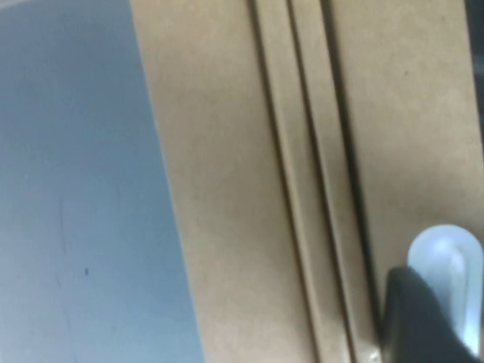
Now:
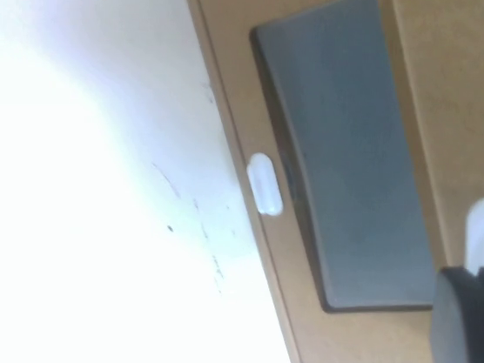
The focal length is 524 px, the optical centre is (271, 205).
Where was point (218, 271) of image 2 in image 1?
out of view
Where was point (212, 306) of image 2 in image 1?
out of view
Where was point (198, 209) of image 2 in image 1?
out of view
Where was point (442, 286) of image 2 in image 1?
on the gripper
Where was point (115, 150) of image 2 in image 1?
out of view
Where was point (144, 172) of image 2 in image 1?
out of view
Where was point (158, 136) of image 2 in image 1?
out of view
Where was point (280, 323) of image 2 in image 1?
out of view
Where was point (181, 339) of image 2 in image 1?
out of view
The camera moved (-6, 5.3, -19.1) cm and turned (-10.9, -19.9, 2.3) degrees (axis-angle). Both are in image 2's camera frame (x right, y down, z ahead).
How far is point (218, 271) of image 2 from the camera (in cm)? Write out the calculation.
Match in image 1: out of view, so can't triangulate
Depth by eye ≈ 31.0 cm
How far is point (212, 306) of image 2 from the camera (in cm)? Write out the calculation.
Match in image 1: out of view, so can't triangulate
Depth by eye ≈ 30.1 cm
